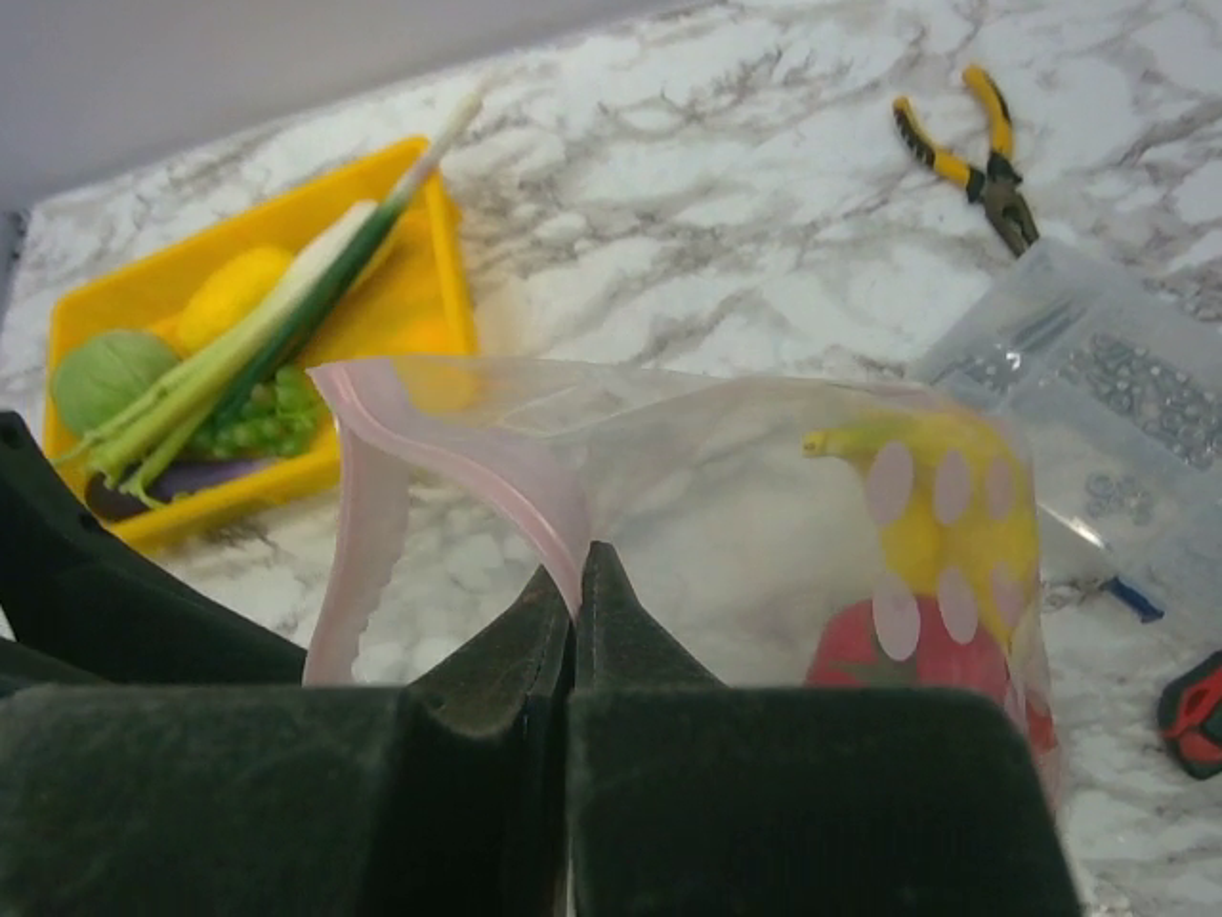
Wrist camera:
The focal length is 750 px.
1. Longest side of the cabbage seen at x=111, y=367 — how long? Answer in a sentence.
Taking its longest dimension, the cabbage seen at x=111, y=367 measures about 9.1 centimetres.
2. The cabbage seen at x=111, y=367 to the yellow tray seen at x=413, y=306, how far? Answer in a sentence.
The real-world distance between the cabbage seen at x=111, y=367 and the yellow tray seen at x=413, y=306 is approximately 23.1 centimetres.
